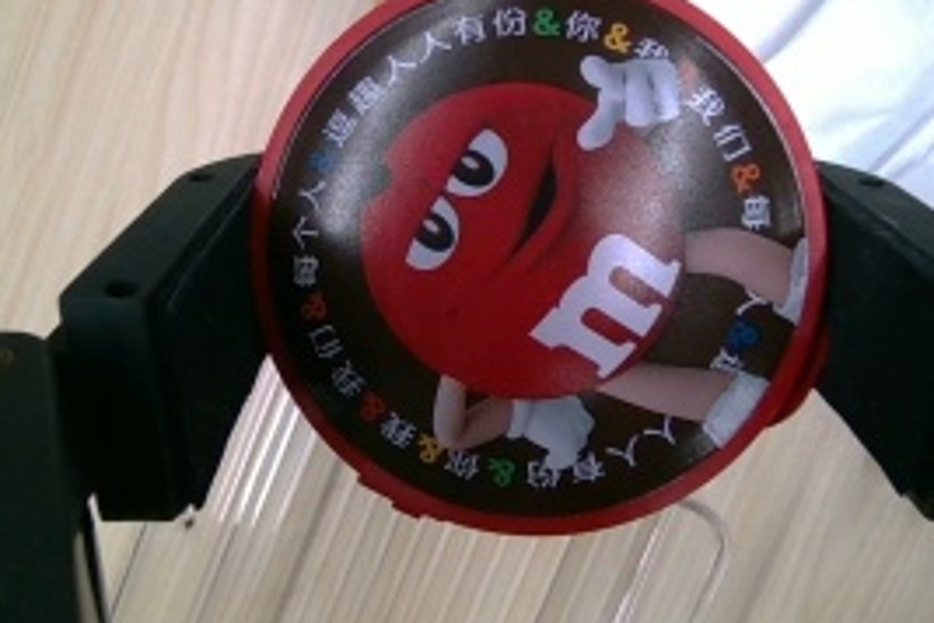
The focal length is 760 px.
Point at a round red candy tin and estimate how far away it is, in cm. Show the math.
Location: (536, 215)
Edges: (257, 248), (823, 248)
Apparent size = 823 - 257 = 566 px
Real size: about 5.8 cm
Distance = focal length * real size / apparent size = 760 * 5.8 / 566 = 7.8 cm
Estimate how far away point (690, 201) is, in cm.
7.5
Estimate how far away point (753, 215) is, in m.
0.07
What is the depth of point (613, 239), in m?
0.08
